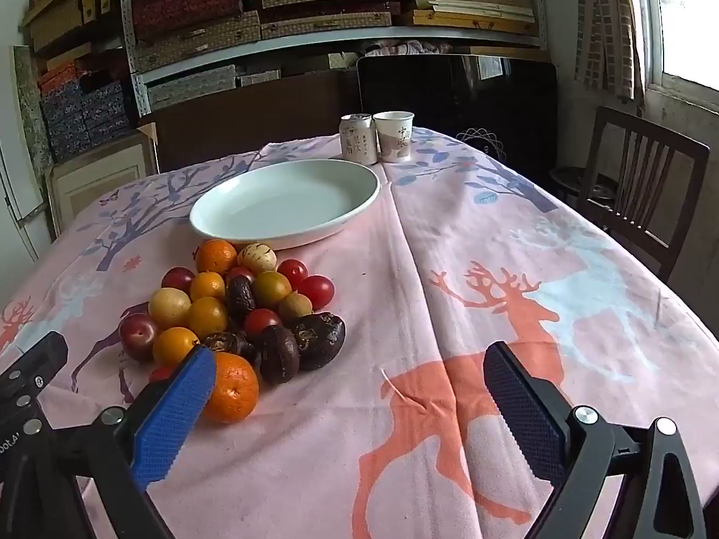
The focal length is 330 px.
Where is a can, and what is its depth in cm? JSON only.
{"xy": [356, 127], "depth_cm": 54.1}
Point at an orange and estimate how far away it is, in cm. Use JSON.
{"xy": [234, 397], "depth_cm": 18.1}
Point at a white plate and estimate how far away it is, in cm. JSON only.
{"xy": [296, 203], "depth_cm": 46.7}
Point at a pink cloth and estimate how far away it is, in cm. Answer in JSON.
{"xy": [380, 467], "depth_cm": 16.0}
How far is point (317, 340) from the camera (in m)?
0.230
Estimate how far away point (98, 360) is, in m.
0.241
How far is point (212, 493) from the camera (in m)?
0.146
